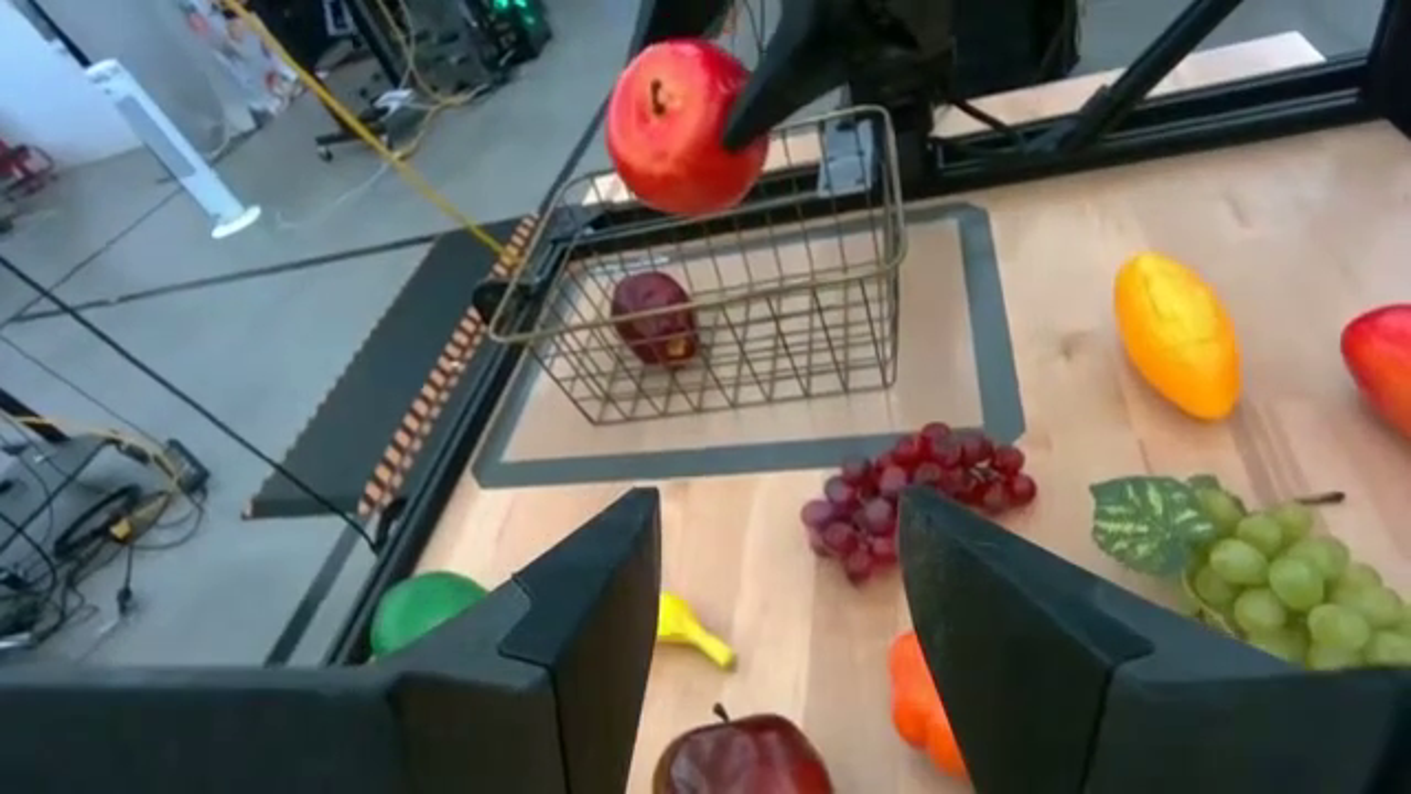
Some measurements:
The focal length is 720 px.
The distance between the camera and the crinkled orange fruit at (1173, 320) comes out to 15.9 in.
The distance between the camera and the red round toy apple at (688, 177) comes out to 13.0 in.
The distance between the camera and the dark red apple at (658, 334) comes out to 22.2 in.
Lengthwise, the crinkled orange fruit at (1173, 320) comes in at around 4.2 in.
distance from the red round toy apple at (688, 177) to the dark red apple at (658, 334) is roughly 9.5 in
